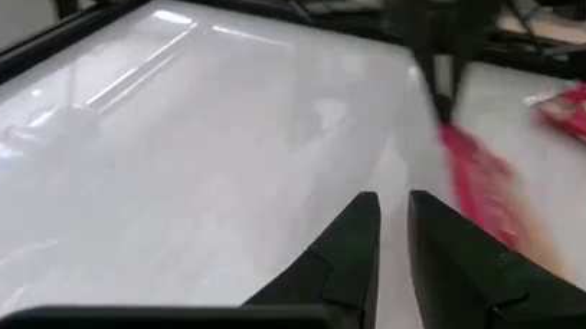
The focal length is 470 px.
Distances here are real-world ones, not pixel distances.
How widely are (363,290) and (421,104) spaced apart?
379 millimetres

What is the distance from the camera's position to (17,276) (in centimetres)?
26.8

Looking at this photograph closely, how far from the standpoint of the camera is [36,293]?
260 millimetres

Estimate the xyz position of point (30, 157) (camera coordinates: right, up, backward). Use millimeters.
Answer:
(-179, 6, -343)

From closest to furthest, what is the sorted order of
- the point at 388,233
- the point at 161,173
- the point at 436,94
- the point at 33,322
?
the point at 33,322 → the point at 436,94 → the point at 388,233 → the point at 161,173

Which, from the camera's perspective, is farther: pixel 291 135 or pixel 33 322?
pixel 291 135

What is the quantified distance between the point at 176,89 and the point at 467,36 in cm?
26.2

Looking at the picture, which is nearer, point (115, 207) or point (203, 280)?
point (203, 280)

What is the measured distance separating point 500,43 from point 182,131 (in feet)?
1.168

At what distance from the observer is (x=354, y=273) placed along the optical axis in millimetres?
68

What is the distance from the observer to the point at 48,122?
375mm

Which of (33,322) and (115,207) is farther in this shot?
(115,207)

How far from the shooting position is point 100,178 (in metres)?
0.328

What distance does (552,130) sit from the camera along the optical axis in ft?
1.293

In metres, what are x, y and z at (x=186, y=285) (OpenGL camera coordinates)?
(-0.057, -0.065, -0.266)

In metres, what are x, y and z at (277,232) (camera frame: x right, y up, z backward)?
(-0.009, -0.042, -0.296)

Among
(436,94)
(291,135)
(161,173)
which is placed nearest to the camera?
(436,94)

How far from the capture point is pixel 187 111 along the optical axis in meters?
0.395

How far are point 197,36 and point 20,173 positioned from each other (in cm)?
23.9

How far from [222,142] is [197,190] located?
0.176 feet

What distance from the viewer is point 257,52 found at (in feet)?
1.585

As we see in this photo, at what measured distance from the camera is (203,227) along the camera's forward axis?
29.7 centimetres

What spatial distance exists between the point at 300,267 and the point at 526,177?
324 millimetres
